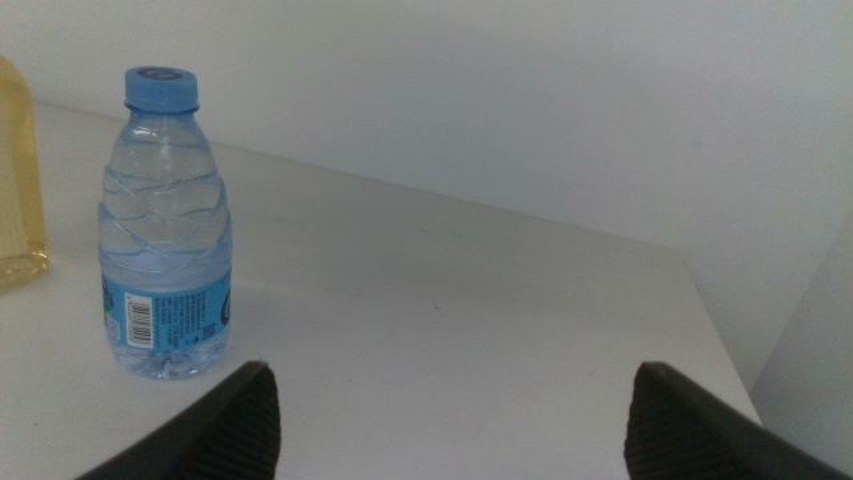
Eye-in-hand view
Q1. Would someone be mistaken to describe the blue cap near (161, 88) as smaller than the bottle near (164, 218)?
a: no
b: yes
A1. a

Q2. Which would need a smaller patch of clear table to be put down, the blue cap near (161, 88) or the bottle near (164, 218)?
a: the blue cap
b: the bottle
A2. a

